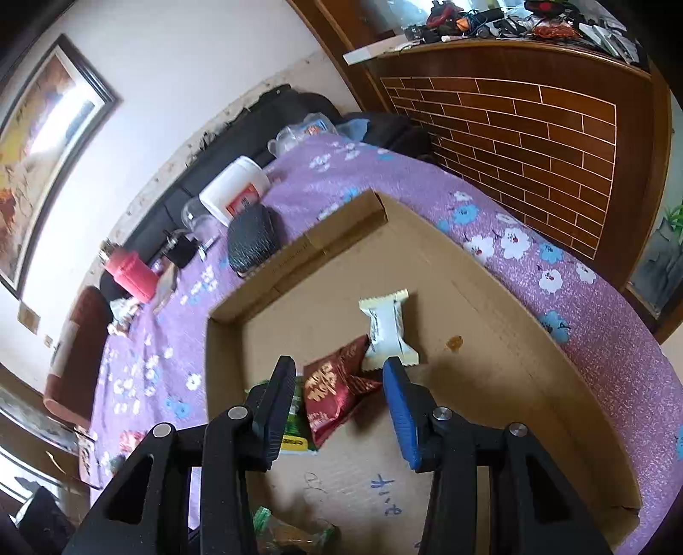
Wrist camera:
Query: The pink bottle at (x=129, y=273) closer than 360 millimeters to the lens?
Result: No
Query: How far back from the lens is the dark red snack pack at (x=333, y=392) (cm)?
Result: 13.9 centimeters
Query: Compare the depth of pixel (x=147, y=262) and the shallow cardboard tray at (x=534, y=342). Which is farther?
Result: Pixel (x=147, y=262)
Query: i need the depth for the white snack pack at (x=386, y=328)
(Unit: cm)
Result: 15.6 centimeters
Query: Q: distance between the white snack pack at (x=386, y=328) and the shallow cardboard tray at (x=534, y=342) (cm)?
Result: 8.7 centimeters
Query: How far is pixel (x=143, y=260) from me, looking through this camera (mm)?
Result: 1254 millimeters
